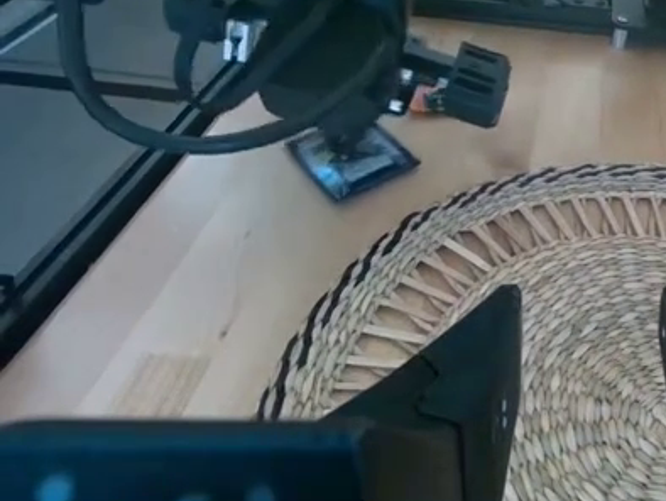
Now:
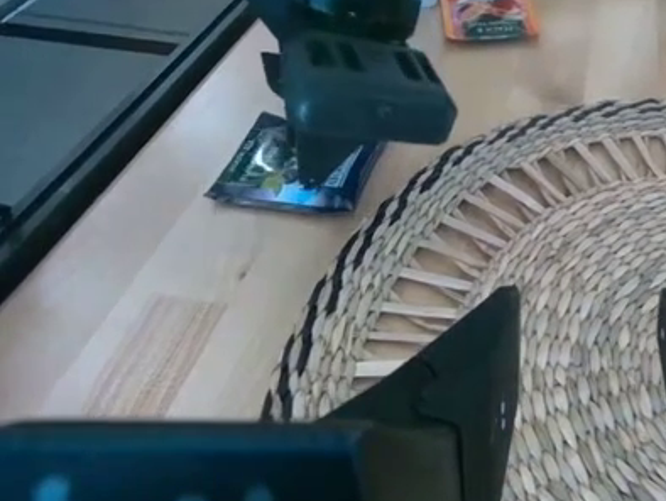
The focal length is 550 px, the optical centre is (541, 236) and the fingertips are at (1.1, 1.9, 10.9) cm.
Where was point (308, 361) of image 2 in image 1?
[281, 410]
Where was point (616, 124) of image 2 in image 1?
[556, 188]
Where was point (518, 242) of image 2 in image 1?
[466, 299]
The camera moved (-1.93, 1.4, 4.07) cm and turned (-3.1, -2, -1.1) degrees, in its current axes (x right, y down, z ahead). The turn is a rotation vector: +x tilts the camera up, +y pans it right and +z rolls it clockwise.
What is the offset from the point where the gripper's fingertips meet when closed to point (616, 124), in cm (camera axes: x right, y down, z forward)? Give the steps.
In image 1: (556, 188)
Lens distortion: small
With the camera's turn undone = (556, 188) rotated by (3.1, 2, 1.1) degrees = (577, 158)
Shift in x = 577 − 616 = -39 px
Pixels from centre = 577 − 541 = 36 px
Depth = (focal length × move right − pixels from centre × move ahead) / shift = (550 × (-1.93) − 36 × 4.07) / (-39) = (-1061.5 − 146.52) / (-39) = -1208.02 / (-39) = 31.0 cm
Right of the camera = (x − centre x) × depth / focal length = (616 − 541) × 31.0 / 550 = 4.2 cm
Down from the camera = (y − centre y) × depth / focal length = (124 − 236) × 31.0 / 550 = -6.3 cm
From the fingertips = (right, down, depth) − fingertips = (4.2, -6.3, 31.0) − (1.1, 1.9, 10.9) = (3.1, -8.2, 20.1) cm
Would the fingertips close on that exact spot? no
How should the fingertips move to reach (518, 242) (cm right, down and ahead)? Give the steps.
In image 1: (466, 299)
Lens distortion: small
With the camera's turn undone = (466, 299) rotated by (3.1, 2, 1.1) degrees = (485, 268)
Shift in x = 485 − 518 = -33 px
Pixels from centre = 485 − 541 = -56 px
Depth = (focal length × move right − pixels from centre × move ahead) / shift = (550 × (-1.93) − (-56) × 4.07) / (-33) = (-1061.5 − (-227.92)) / (-33) = -833.58 / (-33) = 25.3 cm
Right of the camera = (x − centre x) × depth / focal length = (518 − 541) × 25.3 / 550 = -1.1 cm
Down from the camera = (y − centre y) × depth / focal length = (242 − 236) × 25.3 / 550 = 0.3 cm
From the fingertips = (right, down, depth) − fingertips = (-1.1, 0.3, 25.3) − (1.1, 1.9, 10.9) = (-2.2, -1.6, 14.4) cm
Would the fingertips close on that exact spot? no
